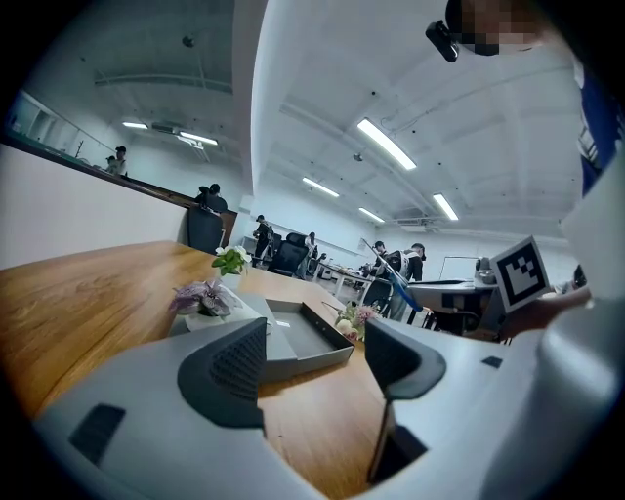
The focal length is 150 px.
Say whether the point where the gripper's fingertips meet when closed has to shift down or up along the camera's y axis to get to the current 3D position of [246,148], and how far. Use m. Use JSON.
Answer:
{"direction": "up", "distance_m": 1.603}

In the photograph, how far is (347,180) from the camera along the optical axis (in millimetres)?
4336

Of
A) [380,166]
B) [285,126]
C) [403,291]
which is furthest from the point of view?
[380,166]

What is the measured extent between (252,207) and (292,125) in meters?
2.790

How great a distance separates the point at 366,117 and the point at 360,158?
34.48 inches

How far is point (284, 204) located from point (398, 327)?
5.239 m

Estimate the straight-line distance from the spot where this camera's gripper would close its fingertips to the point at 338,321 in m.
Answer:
0.386

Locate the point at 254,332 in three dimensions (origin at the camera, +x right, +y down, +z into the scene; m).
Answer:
(-0.043, 0.060, 0.094)

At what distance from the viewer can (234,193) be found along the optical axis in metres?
4.258

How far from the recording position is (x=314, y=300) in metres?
0.660

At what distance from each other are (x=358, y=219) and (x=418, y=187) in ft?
9.082

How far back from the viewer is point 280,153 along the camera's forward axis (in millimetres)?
3843

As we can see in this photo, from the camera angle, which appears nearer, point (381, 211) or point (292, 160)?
point (292, 160)

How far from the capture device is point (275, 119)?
2.447 metres

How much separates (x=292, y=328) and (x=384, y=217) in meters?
6.204

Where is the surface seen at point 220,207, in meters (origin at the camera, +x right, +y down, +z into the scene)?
(-0.796, -0.351, 1.096)

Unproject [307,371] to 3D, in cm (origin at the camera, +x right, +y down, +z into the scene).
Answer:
(-1.4, 21.6, 21.6)

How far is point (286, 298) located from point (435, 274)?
5.169 metres

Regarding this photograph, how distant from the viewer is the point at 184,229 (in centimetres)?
77.8

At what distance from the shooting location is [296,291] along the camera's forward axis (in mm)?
695

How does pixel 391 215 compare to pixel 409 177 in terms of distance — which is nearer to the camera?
pixel 409 177

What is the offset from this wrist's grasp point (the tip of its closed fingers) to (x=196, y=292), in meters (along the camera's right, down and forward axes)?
(-0.153, 0.000, 0.040)

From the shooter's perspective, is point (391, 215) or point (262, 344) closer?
point (262, 344)

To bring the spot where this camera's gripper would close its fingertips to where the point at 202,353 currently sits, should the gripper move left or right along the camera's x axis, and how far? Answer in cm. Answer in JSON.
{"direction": "left", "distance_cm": 6.2}

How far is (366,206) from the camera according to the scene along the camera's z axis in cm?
557.3

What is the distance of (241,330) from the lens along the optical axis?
0.084 m

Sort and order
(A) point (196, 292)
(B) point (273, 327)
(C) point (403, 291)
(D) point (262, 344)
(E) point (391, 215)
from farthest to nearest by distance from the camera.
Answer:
(E) point (391, 215), (B) point (273, 327), (C) point (403, 291), (A) point (196, 292), (D) point (262, 344)
